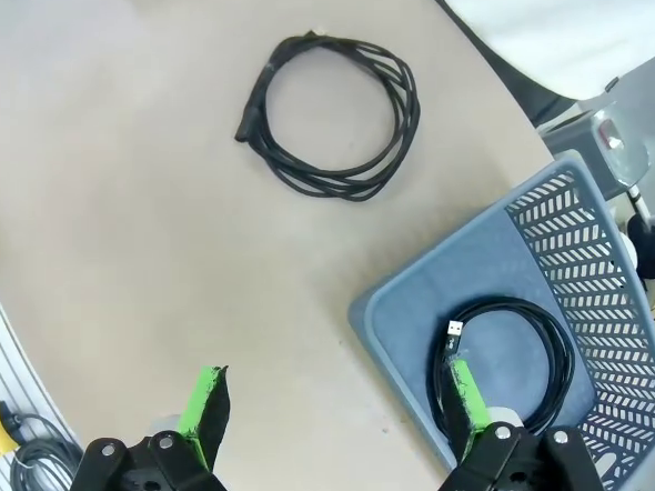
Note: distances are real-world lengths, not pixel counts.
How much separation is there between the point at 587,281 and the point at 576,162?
0.12m

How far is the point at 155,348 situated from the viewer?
13.22 inches

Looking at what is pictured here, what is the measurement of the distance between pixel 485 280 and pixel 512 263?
0.04 m

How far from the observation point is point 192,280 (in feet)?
1.14

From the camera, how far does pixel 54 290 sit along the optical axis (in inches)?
12.89

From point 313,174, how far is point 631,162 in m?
1.22

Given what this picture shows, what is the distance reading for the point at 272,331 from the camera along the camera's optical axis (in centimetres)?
35.2

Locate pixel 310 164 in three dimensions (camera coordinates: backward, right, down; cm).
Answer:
(-37.4, -1.6, -7.6)

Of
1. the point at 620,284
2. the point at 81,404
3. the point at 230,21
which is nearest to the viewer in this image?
the point at 620,284

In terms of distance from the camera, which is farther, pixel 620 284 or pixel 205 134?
pixel 205 134

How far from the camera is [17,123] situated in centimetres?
33.8

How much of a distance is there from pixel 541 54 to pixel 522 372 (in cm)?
35.1

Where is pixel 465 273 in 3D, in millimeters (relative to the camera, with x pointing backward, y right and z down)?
(-380, 136, 27)

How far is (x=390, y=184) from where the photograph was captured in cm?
38.3

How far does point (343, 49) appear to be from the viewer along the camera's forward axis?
0.38 m

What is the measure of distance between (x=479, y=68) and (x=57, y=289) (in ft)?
1.68

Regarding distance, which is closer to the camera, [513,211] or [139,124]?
[139,124]

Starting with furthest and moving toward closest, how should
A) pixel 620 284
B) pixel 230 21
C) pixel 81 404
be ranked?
pixel 230 21
pixel 81 404
pixel 620 284

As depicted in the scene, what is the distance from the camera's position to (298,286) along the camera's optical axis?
0.36 m

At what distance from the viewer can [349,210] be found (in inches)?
14.74

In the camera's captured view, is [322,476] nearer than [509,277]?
Yes

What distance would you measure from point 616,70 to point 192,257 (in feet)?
1.61

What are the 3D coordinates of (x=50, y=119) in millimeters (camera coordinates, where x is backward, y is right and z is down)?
(-344, -296, -137)
